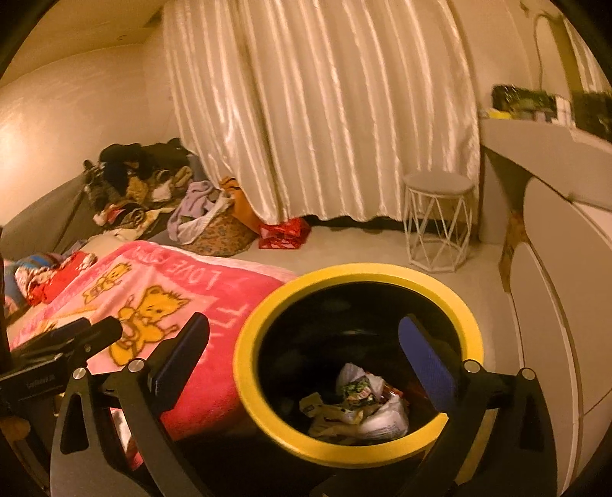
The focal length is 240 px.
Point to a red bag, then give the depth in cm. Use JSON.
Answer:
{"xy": [285, 231], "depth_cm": 158.3}

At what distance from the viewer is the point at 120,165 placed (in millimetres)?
1291

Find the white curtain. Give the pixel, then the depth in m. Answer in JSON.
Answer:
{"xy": [325, 115], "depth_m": 1.190}

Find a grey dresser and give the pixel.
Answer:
(555, 306)

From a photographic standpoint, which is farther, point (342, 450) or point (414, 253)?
point (414, 253)

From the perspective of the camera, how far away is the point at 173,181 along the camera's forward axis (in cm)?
162.7

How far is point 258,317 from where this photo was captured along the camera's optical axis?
28.2cm

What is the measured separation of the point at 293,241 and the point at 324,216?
0.858 ft

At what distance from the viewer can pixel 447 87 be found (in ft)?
2.60

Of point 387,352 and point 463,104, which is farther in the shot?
point 463,104

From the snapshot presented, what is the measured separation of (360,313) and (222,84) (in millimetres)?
1679

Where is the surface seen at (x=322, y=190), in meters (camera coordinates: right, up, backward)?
(0.113, 0.385, -1.465)

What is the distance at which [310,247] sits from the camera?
60.60 inches

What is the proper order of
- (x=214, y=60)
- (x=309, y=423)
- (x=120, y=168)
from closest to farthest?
1. (x=309, y=423)
2. (x=214, y=60)
3. (x=120, y=168)

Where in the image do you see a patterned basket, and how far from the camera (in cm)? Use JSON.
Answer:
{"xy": [218, 229], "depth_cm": 148.5}

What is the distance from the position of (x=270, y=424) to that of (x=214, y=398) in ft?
0.33

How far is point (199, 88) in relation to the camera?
4.566 ft

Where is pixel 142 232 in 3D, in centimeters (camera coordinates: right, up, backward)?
(-122.4, 14.0, -146.0)

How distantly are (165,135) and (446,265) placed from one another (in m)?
2.61

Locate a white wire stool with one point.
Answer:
(438, 222)

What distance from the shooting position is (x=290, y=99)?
1207 mm

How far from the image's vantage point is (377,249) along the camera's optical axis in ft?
4.41
